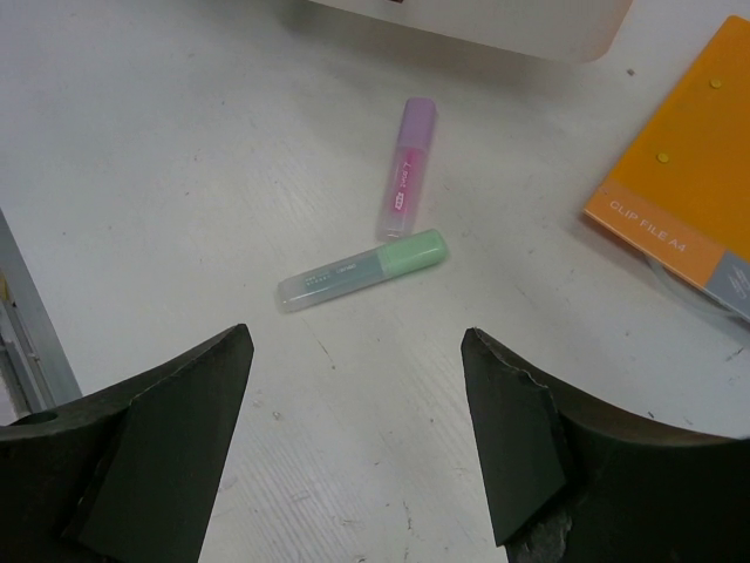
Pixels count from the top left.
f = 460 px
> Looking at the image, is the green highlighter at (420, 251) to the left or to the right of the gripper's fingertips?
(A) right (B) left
(A)
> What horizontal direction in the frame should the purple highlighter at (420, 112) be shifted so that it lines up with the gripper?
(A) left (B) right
(A)
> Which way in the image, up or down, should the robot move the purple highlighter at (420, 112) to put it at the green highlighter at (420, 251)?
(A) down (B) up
(A)
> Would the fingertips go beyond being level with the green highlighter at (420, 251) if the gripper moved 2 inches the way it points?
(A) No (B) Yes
(A)
